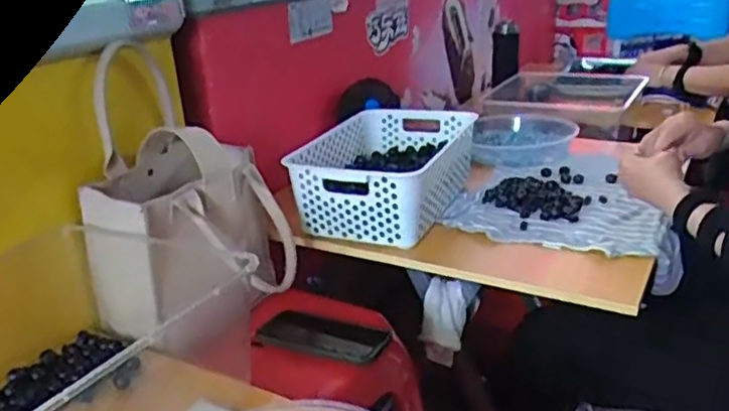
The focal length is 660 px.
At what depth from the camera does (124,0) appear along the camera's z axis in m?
0.84

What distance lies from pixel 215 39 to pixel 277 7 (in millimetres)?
120

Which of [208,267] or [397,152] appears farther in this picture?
[397,152]

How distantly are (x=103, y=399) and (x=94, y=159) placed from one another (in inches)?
11.57

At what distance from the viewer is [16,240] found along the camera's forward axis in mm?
792

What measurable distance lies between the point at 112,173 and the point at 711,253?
0.73m

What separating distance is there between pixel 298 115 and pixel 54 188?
480mm

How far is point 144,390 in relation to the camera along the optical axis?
0.73 m

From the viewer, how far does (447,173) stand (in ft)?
3.09

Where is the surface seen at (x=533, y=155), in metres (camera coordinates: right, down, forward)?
(0.269, -0.079, 1.051)

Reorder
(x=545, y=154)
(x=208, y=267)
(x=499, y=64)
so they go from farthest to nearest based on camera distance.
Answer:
(x=499, y=64) > (x=545, y=154) > (x=208, y=267)

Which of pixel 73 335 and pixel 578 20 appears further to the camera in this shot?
pixel 578 20

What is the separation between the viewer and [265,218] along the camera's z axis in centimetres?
91.4

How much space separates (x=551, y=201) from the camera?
0.91 metres

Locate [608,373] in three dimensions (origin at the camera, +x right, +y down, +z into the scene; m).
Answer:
(0.357, 0.245, 0.964)

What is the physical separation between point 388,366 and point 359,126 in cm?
40.7

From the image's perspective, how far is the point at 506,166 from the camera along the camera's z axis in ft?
3.40

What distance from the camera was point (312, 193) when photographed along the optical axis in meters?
0.90

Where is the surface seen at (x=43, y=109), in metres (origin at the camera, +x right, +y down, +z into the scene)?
(-0.395, -0.118, 0.812)

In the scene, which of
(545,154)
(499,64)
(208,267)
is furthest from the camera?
(499,64)

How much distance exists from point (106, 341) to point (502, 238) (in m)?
0.51

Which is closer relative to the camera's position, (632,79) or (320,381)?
(320,381)

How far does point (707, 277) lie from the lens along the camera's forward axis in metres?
0.79
